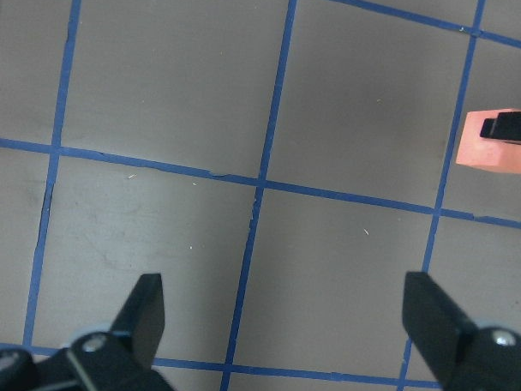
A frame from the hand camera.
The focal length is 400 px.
(1) The gripper needs to line up with the orange block at (480, 153); what side-to-side move does that take?
Solution: 8.8 inches right
(2) Distance the end effector must still advance to draw even with the orange block at (480, 153)?
Solution: approximately 11.1 inches
